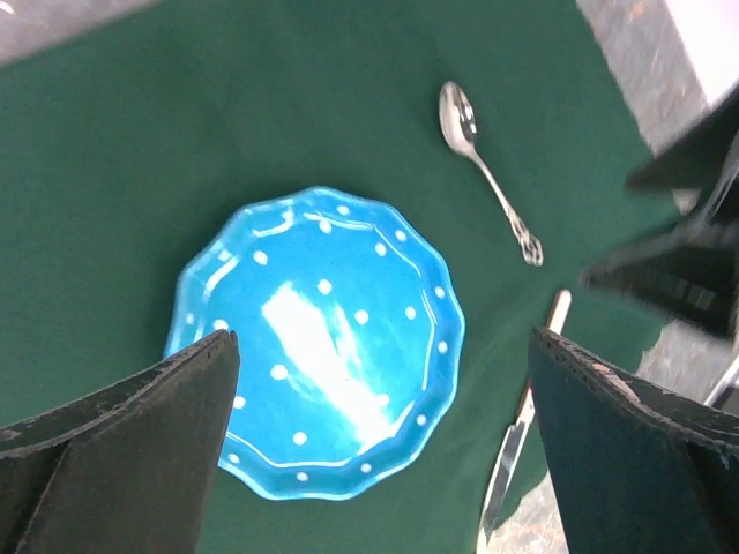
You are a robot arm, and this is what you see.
For alignment with the spoon, the direction of travel is right.
Measured sideways from the fingers, the position of the knife is 0.10 m to the right.
